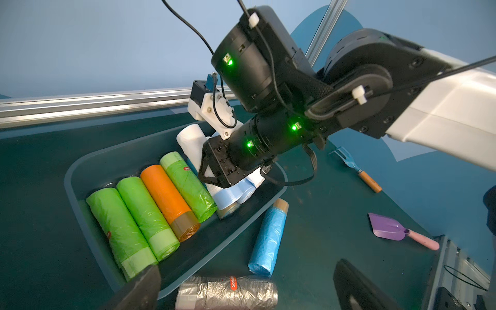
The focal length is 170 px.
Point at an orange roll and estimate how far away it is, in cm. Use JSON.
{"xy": [176, 211], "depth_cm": 29.6}
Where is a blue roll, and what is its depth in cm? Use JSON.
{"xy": [264, 255], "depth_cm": 30.6}
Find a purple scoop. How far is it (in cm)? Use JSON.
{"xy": [388, 228], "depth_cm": 46.8}
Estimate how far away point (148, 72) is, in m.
0.40
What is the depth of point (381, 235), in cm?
46.0
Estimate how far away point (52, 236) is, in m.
0.26
